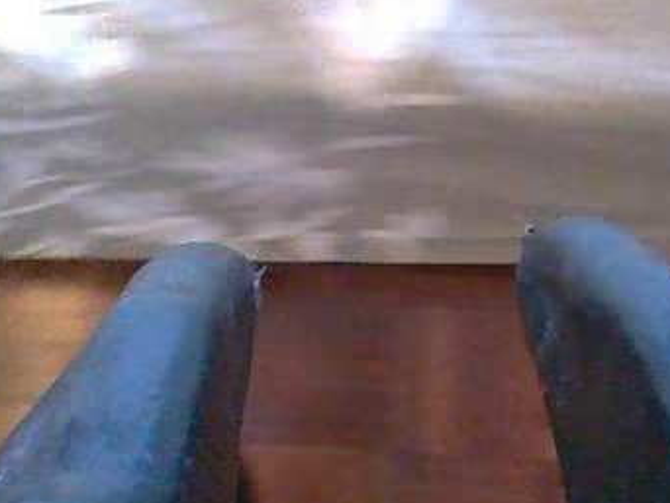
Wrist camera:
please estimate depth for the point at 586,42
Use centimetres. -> Its depth is about 28.6 cm.
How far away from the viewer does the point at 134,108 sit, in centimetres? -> It's roughly 30.8 cm from the lens.
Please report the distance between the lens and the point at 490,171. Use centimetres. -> Roughly 34.6 cm.
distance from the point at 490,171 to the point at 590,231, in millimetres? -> It comes to 264 mm.
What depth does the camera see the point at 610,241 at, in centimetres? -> I'd say 8.4 cm.
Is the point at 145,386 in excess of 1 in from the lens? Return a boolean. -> True
